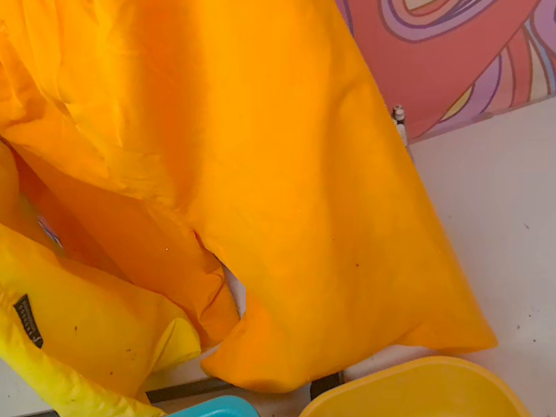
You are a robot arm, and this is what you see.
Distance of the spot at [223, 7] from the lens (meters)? Around 0.210 meters
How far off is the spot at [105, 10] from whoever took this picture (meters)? Around 0.214 meters
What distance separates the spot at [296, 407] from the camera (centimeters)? Around 44.4 centimeters
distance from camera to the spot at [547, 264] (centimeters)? Around 46.3 centimeters
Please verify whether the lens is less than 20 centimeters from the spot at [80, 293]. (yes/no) No
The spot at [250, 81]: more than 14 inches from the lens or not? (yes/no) No
